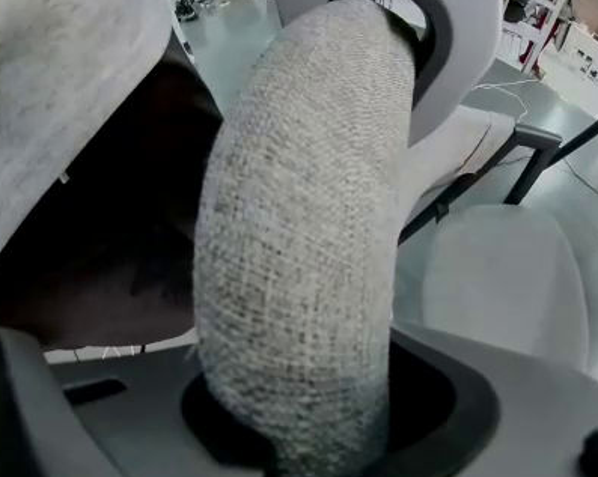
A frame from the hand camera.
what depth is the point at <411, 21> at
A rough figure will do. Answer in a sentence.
The distance between the camera and the point at <411, 21> comes out to 180 centimeters.

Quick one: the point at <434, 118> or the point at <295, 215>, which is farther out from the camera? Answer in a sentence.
Ranking the point at <295, 215> and the point at <434, 118> by depth, the farther comes out as the point at <434, 118>.

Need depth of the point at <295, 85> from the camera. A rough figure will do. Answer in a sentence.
Seen from the camera, the point at <295, 85> lies at a depth of 7 centimeters.

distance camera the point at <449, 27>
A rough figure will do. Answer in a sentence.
The distance from the camera to the point at <449, 27> is 6 centimeters.

